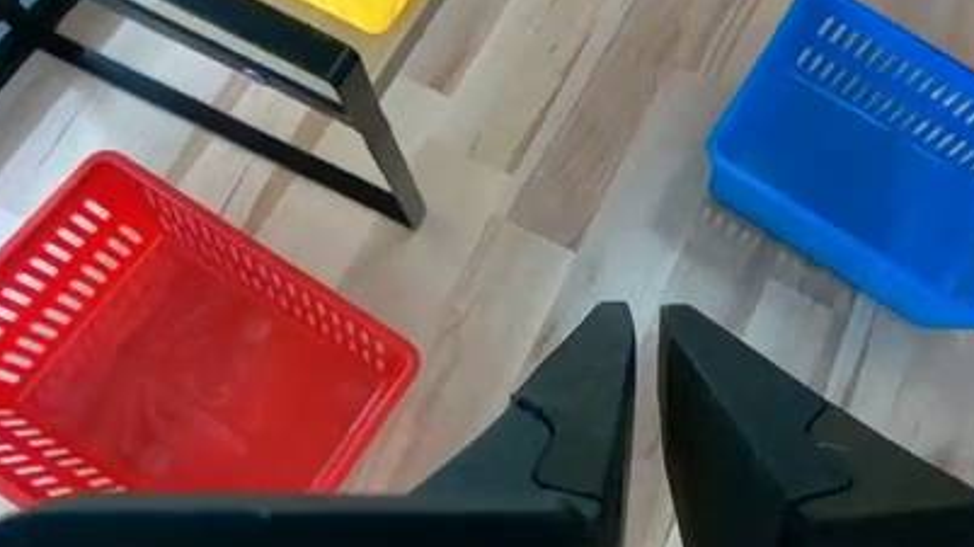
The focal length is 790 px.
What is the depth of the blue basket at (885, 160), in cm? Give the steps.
Physical size ~ 11.6 cm
Edge pixels: (840, 275), (967, 68)
Size in pixels = sqrt((967 - 840)**2 + (275 - 68)**2) = 243 px
Depth = focal length * physical size / size in pixels = 790 * 11.6 / 243 = 37.7 cm
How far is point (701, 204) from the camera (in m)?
0.392
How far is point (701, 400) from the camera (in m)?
0.081
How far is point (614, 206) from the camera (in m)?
0.385
